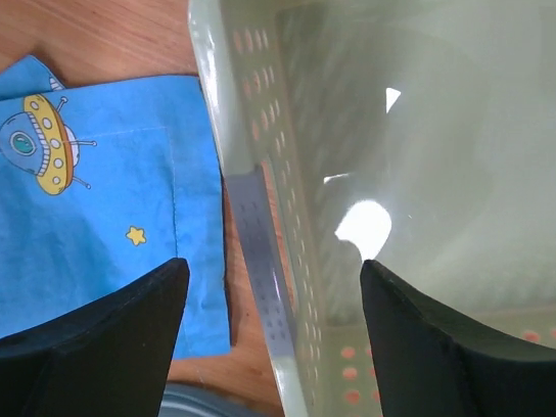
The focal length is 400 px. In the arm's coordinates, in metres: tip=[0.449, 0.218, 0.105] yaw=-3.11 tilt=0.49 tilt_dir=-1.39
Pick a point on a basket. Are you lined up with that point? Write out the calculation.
Basket: pixel (423, 122)
Where the gripper would land: (273, 268)
Error right in the image: about 0.068 m
Error up in the image: about 0.044 m
Image right, in the arm's axes = (cos(yaw), sin(yaw)) = (cos(-3.11), sin(-3.11)) = (-1.000, -0.032)
Image up, in the arm's axes = (-sin(yaw), cos(yaw)) = (0.032, -1.000)
Move = error right * image right + error up * image up = 0.068 * (-1.000, -0.032) + 0.044 * (0.032, -1.000) = (-0.067, -0.046) m
Target = tip + move = (0.449, 0.218) + (-0.067, -0.046) = (0.382, 0.172) m
Distance to move = sqrt((-0.067)^2 + (-0.046)^2) = 0.081 m
Lined up (within 0.02 m)? 0.081 >= 0.02, so no
